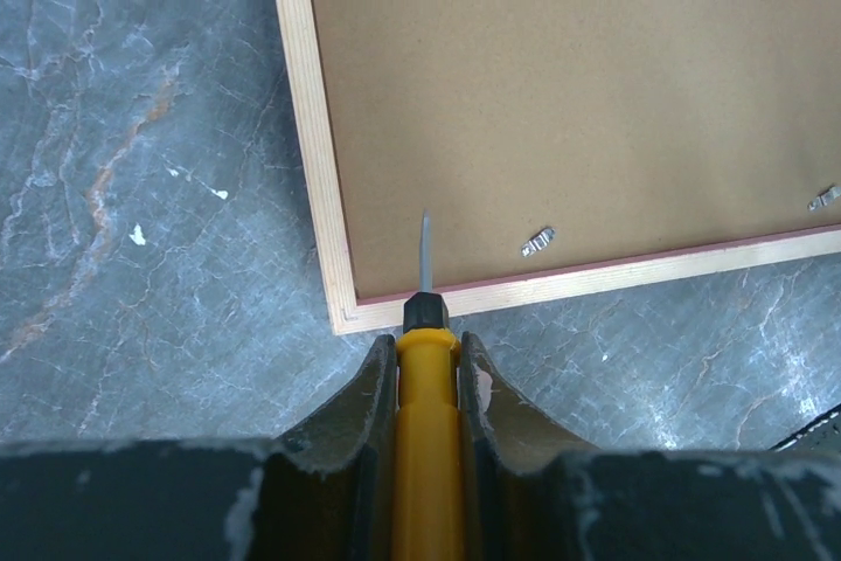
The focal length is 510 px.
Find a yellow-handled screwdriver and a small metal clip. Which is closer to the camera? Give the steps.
Yellow-handled screwdriver: pixel (426, 537), depth ≈ 8.8 cm
Small metal clip: pixel (536, 244), depth ≈ 29.8 cm
Comparison: 8.8 < 29.8
Closer: yellow-handled screwdriver
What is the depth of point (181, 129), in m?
0.249
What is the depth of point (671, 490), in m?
0.032
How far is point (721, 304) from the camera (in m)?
0.347
